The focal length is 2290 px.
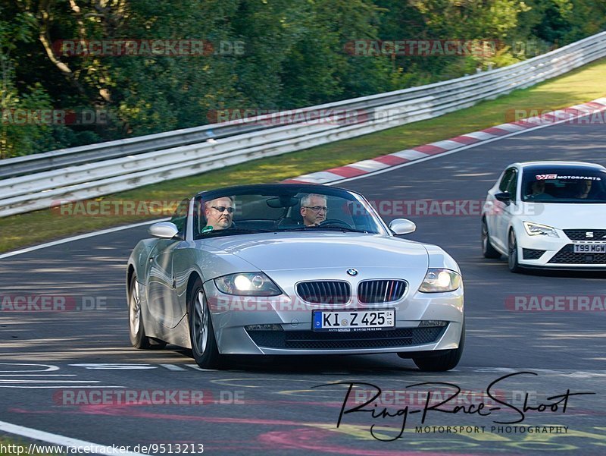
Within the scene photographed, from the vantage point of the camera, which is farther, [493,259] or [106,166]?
[106,166]

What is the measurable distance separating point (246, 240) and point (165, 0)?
44.8 metres

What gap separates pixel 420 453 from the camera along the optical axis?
10.6m

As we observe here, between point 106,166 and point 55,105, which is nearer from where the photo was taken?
point 106,166

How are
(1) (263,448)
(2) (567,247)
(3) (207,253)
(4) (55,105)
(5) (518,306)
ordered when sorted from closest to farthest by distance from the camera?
(1) (263,448)
(3) (207,253)
(5) (518,306)
(2) (567,247)
(4) (55,105)

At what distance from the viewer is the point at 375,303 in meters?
15.1

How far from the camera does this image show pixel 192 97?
2532 inches

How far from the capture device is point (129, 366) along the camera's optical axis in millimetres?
16344

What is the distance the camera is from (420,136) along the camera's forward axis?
5947 cm

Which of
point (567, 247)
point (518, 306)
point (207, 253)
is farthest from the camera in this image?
point (567, 247)

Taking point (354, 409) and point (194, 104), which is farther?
point (194, 104)

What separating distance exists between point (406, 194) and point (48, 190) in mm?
6886

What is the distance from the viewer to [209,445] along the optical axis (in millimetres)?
10859

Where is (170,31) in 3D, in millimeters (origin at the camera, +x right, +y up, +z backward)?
(-3618, 5340, -62250)

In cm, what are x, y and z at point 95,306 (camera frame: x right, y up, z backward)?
(-219, -83, -2419)

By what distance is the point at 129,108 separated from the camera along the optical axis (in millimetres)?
61906

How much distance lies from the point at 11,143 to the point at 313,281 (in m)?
38.6

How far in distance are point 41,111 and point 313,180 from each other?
11964 millimetres

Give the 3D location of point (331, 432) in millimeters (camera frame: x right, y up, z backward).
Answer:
(142, -1018, -11430)

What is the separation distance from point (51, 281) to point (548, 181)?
7538 millimetres

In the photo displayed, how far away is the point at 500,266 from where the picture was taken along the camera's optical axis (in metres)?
31.2

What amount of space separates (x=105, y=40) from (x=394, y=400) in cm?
4879

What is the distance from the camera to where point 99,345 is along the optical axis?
19.3 m
